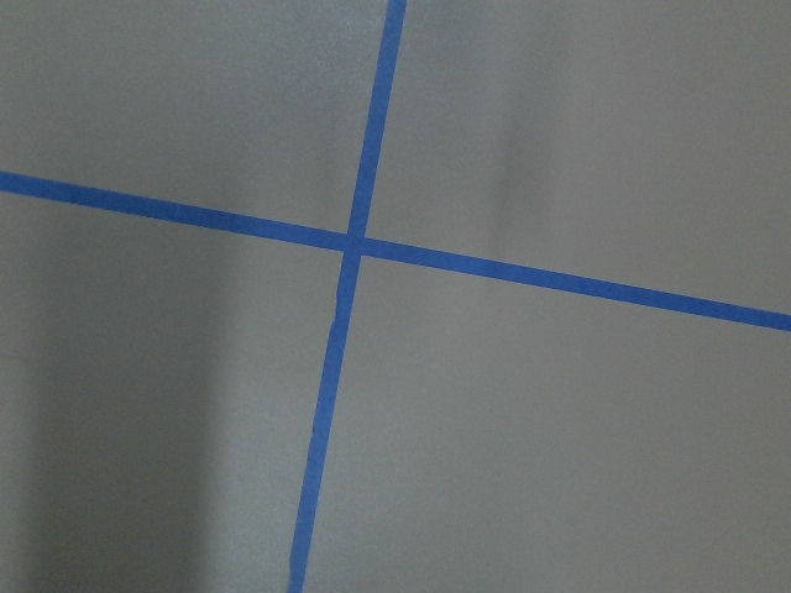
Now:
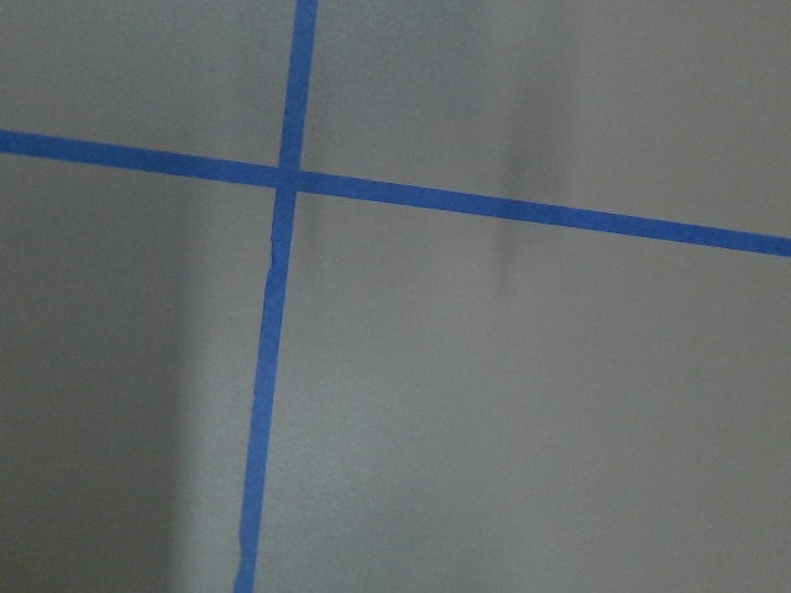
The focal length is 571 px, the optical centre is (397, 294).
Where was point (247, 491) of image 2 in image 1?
[300, 519]
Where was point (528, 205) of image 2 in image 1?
[559, 276]
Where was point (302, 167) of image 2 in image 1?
[367, 235]
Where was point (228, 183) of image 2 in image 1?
[303, 246]
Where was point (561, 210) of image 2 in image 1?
[587, 281]
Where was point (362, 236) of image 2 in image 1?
[415, 296]
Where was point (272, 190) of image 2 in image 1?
[340, 253]
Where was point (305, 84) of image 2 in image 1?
[374, 165]
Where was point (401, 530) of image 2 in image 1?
[434, 563]
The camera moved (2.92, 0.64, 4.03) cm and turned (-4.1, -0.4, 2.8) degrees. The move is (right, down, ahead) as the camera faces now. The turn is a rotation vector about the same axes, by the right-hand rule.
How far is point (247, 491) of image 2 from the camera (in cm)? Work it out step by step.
Same point in image 1: (300, 519)
Lens distortion: small
Corrected for the turn = (300, 519) rotated by (4.1, 0.4, -2.8) degrees = (316, 477)
Shift in x = 316 - 247 = 69 px
Pixels from centre = 316 - 397 = -81 px
Depth = (focal length * move right - pixels from centre * move ahead) / shift = (571 * 2.92 - (-81) * 4.03) / 69 = (1667.32 - (-326.43)) / 69 = 1993.75 / 69 = 28.9 cm
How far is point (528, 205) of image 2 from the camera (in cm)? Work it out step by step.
Same point in image 1: (559, 276)
Lens distortion: small
Corrected for the turn = (559, 276) rotated by (4.1, 0.4, -2.8) degrees = (562, 227)
Shift in x = 562 - 528 = 34 px
Pixels from centre = 562 - 397 = 165 px
Depth = (focal length * move right - pixels from centre * move ahead) / shift = (571 * 2.92 - 165 * 4.03) / 34 = (1667.32 - 664.95) / 34 = 1002.37 / 34 = 29.5 cm
